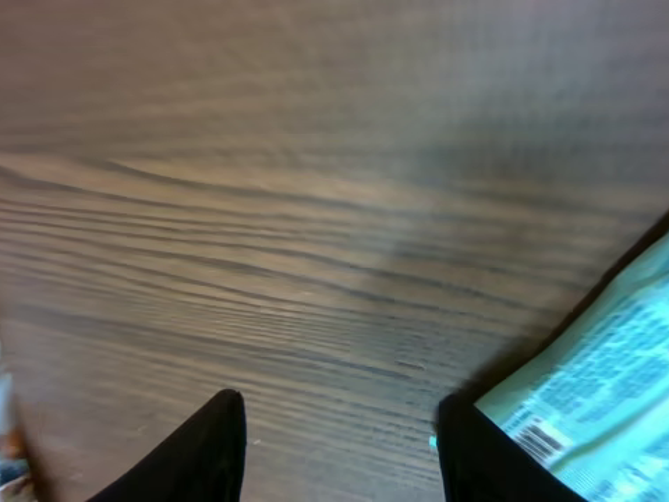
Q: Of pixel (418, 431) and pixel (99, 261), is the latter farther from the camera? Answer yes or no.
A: yes
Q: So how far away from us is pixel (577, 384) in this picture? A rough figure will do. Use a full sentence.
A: The distance between the lens and pixel (577, 384) is 132 mm.
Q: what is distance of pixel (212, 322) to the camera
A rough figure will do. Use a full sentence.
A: The z-distance from the camera to pixel (212, 322) is 189 mm.
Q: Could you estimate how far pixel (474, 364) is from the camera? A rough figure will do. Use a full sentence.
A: The camera's distance to pixel (474, 364) comes out to 159 mm.
